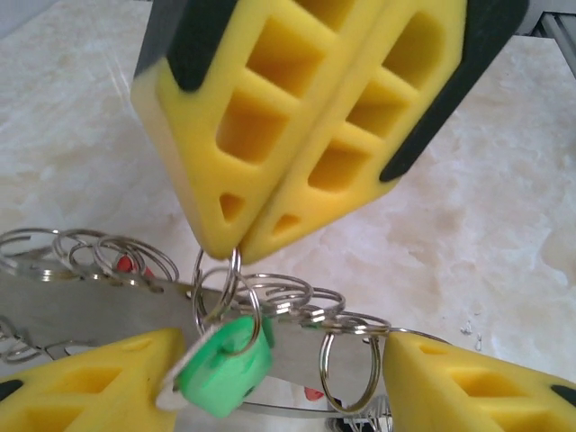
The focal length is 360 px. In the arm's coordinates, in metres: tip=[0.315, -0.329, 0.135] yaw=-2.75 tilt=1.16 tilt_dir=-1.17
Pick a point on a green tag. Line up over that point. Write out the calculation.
Green tag: at (225, 364)
Going straight down, the gripper lands at: (285, 431)
Gap right in the picture ≈ -0.013 m
Gap up in the picture ≈ -0.009 m (measured parallel to the ground, though from here the point appears above the landing spot)
Picture right, in the arm's axes = (cos(yaw), sin(yaw)) = (cos(-2.75), sin(-2.75)) = (-0.924, -0.382)
Picture up, in the arm's axes = (-sin(yaw), cos(yaw)) = (0.382, -0.924)
Move = gap right × picture right + gap up × picture up = -0.013 × (-0.924, -0.382) + (-0.009) × (0.382, -0.924) = (0.009, 0.013) m
Target = tip + move = (0.315, -0.329) + (0.009, 0.013) = (0.324, -0.316) m
Length of the move = √(0.009² + 0.013²) = 0.016 m
Lined up already (within 0.02 m)? 0.016 < 0.02, so yes
